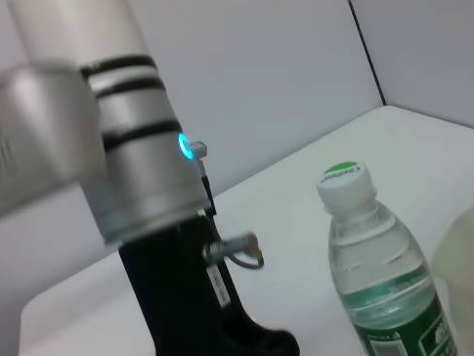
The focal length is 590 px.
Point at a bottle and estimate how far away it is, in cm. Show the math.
Location: (379, 267)
Opposite edges: (344, 308), (428, 272)
Size in pixels = sqrt((428 - 344)^2 + (308 - 272)^2) = 91 px
Actual size ≈ 5.7 cm
Depth = focal length * actual size / size in pixels = 590 * 5.7 / 91 = 37.0 cm
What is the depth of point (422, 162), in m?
0.71
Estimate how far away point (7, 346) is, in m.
0.84
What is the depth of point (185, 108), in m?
0.83
